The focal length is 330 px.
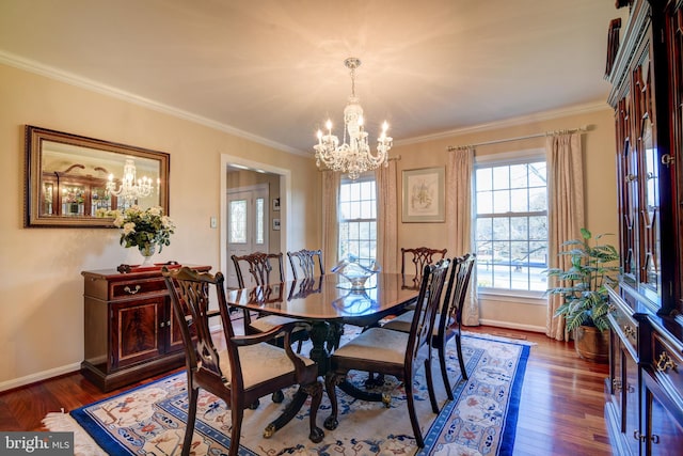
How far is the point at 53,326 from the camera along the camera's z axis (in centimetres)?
270

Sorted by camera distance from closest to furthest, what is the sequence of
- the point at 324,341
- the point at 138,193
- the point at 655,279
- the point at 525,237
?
the point at 655,279 < the point at 324,341 < the point at 138,193 < the point at 525,237

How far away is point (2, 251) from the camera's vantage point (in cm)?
245

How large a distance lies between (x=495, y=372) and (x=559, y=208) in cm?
200

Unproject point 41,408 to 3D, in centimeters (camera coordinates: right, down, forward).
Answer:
(-203, 122, 221)

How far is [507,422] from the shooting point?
6.60ft

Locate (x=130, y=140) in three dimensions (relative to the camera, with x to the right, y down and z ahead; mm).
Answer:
(-2055, -853, 3191)

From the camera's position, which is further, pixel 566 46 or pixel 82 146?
pixel 82 146

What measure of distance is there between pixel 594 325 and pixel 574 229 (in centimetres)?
106

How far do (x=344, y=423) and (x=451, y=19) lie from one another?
260cm

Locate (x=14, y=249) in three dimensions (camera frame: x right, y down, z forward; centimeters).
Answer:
(-250, 16, 250)

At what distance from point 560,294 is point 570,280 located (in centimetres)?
18

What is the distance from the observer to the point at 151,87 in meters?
2.98

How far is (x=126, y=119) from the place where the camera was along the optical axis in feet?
10.4

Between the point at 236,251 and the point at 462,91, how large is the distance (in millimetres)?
5016

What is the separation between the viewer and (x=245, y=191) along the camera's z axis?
628cm

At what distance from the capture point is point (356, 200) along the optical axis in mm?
5266

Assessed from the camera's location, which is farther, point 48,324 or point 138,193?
point 138,193

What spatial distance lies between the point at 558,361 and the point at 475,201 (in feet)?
6.54

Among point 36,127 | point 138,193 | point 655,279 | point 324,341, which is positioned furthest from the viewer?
point 138,193

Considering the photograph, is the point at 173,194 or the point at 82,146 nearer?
the point at 82,146

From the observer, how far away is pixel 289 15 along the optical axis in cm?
201

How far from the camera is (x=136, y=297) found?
8.75 feet
